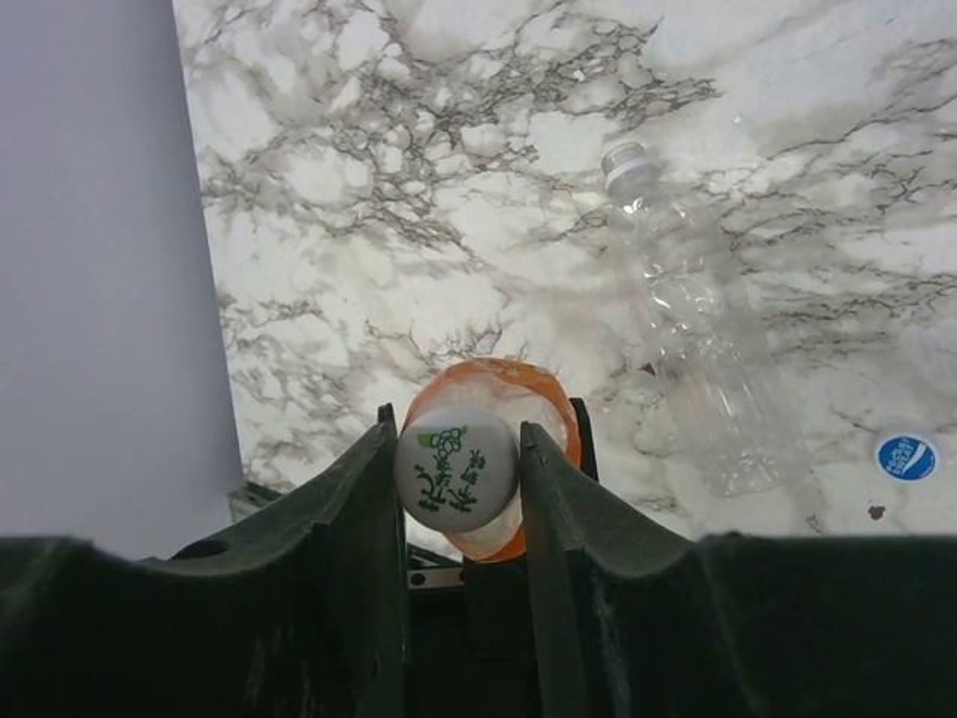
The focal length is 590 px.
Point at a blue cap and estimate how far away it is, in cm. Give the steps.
Pixel: (905, 456)
Opposite edges: (907, 431), (907, 480)
Apparent span = 480 - 431 = 49 px
Real span ≈ 2.7 cm
Distance from the camera = focal length × real span / apparent span = 590 × 2.7 / 49 = 32.5 cm
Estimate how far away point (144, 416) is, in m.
0.665
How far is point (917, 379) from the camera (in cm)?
31.0
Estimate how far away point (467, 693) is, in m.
0.198
